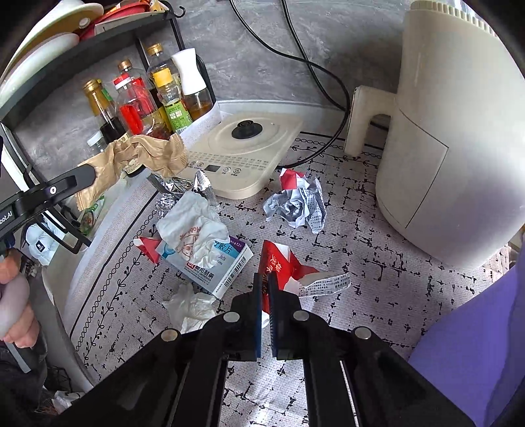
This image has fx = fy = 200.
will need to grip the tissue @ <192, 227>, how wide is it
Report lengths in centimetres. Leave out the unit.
6.4

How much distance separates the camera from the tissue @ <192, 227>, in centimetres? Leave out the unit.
21.9

